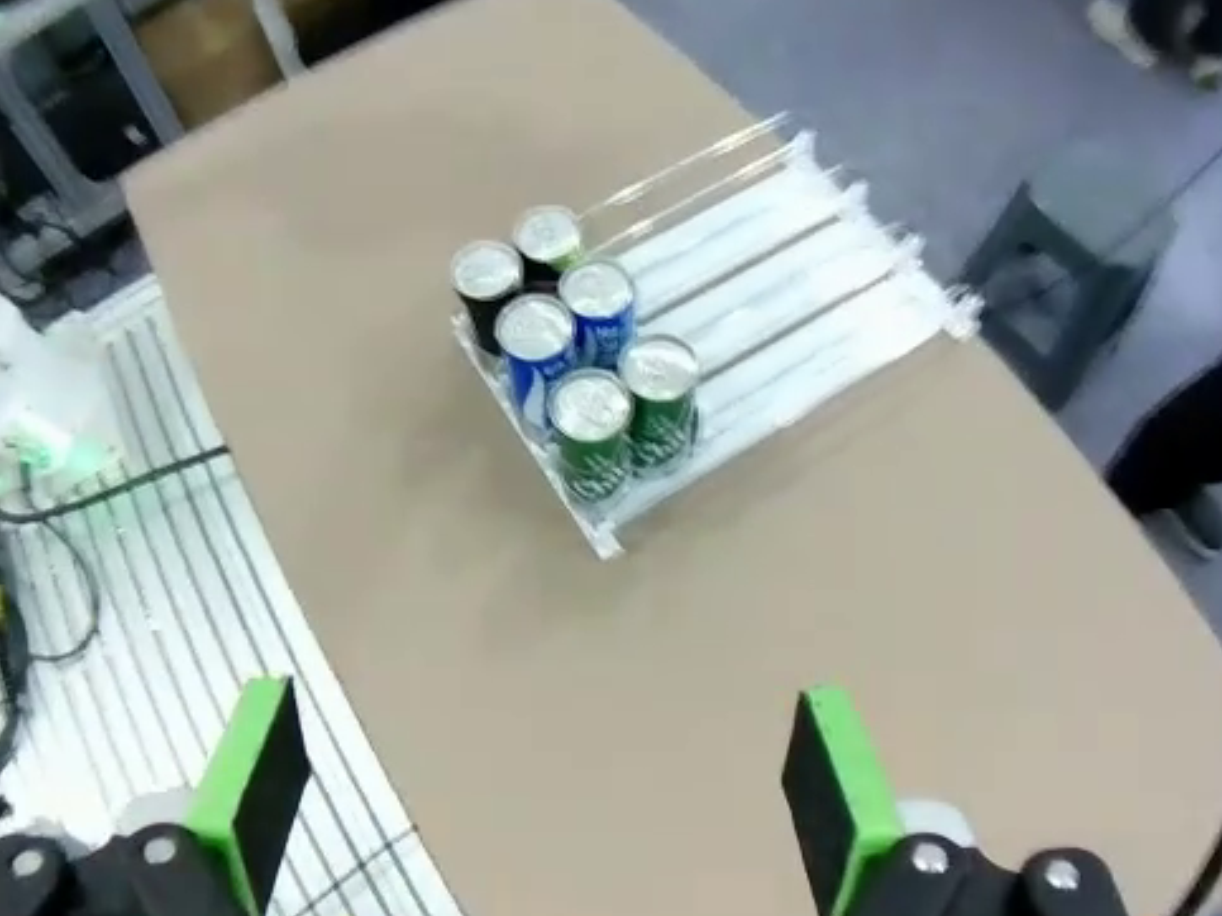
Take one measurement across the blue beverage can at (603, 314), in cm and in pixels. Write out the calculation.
Real size ~ 4.1 cm
Opposite edges: (576, 323), (634, 305)
Size in pixels = sqrt((634 - 576)**2 + (323 - 305)**2) = 61 px
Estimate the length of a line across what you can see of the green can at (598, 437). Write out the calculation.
Real size ~ 4.5 cm
Opposite edges: (555, 437), (626, 437)
Size in pixels = 626 - 555 = 71 px
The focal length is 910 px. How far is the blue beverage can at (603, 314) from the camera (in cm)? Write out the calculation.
Distance = focal length * real size / size in pixels = 910 * 4.1 / 61 = 61.2 cm
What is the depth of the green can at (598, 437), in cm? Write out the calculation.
Distance = focal length * real size / size in pixels = 910 * 4.5 / 71 = 57.7 cm
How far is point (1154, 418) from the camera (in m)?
1.191
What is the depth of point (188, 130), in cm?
198.5
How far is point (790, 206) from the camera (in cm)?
79.5
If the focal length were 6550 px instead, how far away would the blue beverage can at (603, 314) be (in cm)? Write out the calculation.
Distance = focal length * real size / size in pixels = 6550 * 4.1 / 61 = 440.2 cm
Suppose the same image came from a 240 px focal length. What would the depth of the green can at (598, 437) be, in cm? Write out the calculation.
Distance = focal length * real size / size in pixels = 240 * 4.5 / 71 = 15.2 cm
